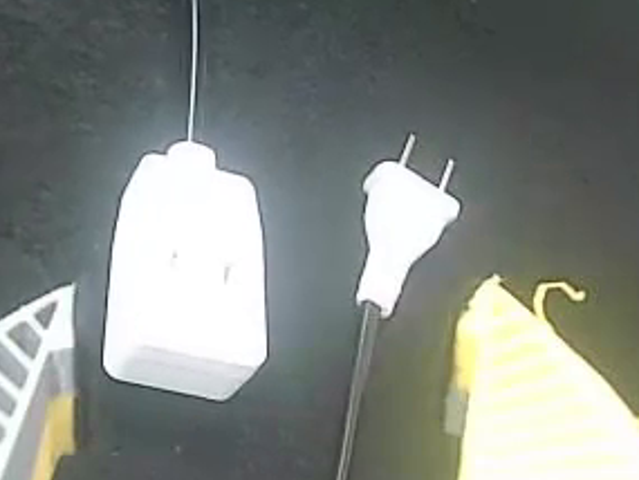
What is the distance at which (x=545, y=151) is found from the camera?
32.0 cm

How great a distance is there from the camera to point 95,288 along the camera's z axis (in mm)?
222

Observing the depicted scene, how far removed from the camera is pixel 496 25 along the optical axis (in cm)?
34.6

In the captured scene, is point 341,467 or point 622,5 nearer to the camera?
point 341,467

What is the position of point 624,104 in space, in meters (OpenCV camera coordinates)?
(0.100, -0.045, 0.352)

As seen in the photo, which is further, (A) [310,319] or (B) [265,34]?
(B) [265,34]

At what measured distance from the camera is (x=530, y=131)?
0.32 m

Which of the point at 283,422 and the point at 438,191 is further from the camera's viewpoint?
the point at 438,191

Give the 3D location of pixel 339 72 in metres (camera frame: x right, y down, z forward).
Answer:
(0.006, -0.048, 0.297)

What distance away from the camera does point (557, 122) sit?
13.00 inches

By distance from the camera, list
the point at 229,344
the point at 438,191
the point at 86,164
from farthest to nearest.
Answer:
the point at 438,191 > the point at 86,164 > the point at 229,344

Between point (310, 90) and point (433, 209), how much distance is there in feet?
0.16

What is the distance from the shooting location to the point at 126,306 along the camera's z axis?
0.679 feet

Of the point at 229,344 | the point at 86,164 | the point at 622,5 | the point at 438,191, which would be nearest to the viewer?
the point at 229,344

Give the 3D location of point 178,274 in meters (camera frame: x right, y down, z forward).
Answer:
(-0.029, 0.007, 0.209)

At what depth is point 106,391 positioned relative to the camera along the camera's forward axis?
0.690 feet

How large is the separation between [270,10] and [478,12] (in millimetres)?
83

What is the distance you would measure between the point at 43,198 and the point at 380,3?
0.470 feet

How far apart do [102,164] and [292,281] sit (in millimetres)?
53

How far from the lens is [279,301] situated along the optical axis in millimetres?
243

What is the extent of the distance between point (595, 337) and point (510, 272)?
0.088ft

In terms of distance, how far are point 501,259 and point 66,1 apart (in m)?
0.14

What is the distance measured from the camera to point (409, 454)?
0.781 ft
